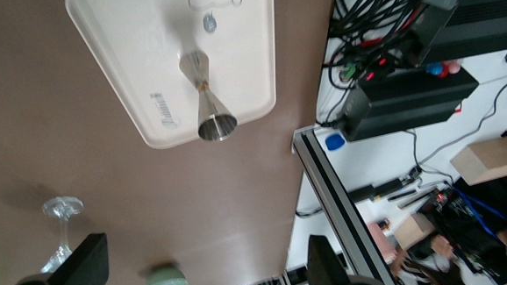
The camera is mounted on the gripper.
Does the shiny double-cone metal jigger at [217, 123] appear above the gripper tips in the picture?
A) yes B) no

A)

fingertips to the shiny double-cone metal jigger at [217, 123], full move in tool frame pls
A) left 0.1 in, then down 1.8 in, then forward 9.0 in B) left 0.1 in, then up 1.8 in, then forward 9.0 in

B)

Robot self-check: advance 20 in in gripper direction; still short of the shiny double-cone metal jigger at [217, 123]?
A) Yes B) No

B)

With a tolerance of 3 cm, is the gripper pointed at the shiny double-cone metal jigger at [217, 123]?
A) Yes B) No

B)

